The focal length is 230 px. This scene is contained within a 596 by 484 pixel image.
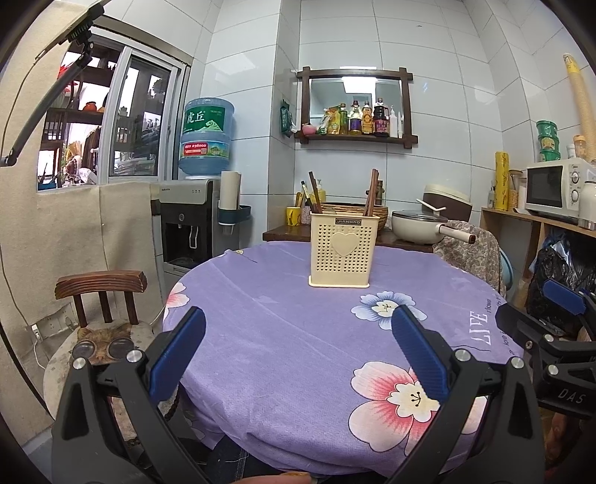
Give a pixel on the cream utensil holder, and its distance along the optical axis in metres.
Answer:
[340,255], 0.461 metres

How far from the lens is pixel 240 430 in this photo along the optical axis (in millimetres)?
154

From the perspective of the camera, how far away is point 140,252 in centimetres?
90.2

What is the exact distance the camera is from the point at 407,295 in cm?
41.7

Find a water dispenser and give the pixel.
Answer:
(186,223)

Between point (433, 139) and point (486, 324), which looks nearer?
point (486, 324)

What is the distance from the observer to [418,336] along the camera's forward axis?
0.08 metres

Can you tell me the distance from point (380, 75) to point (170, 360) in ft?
5.32

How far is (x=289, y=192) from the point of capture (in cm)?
139.8

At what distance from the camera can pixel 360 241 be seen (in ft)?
1.49

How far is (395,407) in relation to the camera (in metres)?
0.17

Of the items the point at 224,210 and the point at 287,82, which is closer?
the point at 224,210

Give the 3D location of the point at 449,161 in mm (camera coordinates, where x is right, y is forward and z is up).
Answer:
(950, 1144, 501)

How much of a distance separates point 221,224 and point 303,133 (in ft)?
2.49

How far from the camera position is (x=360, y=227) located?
444mm

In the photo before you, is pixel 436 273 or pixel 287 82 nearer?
pixel 436 273

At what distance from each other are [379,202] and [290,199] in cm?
54.8

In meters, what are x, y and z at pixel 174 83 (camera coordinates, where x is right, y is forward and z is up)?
(-0.685, 0.908, 0.873)

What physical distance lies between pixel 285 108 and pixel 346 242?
39.57 inches

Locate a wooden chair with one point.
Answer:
(101, 287)

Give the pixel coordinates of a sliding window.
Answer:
(142, 119)
